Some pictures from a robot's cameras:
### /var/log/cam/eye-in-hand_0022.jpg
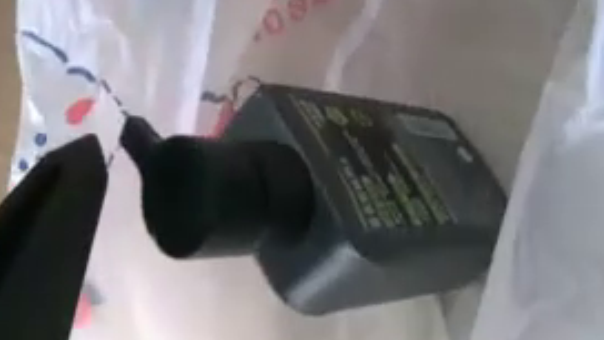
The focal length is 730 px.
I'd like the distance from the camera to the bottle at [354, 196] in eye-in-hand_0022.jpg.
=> Approximately 197 mm.
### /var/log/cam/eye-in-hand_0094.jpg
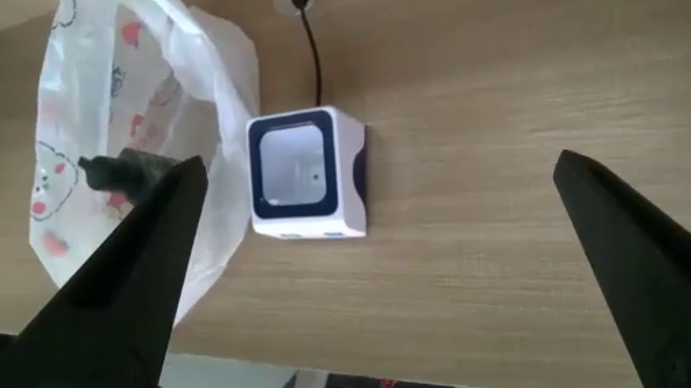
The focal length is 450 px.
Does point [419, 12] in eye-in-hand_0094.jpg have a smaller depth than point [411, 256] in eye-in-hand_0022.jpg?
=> Nope.
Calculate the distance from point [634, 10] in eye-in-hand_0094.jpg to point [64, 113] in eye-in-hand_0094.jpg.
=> Approximately 500 mm.
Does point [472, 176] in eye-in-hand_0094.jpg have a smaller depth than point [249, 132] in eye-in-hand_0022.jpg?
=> Nope.
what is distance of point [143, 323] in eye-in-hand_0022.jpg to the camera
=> Approximately 287 mm.
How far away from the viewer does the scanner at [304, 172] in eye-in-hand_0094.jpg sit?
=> Approximately 366 mm.
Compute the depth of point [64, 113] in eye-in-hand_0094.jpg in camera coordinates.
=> Approximately 416 mm.
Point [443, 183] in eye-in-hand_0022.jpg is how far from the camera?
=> Approximately 224 mm.
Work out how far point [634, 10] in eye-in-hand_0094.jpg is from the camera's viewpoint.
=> Approximately 336 mm.
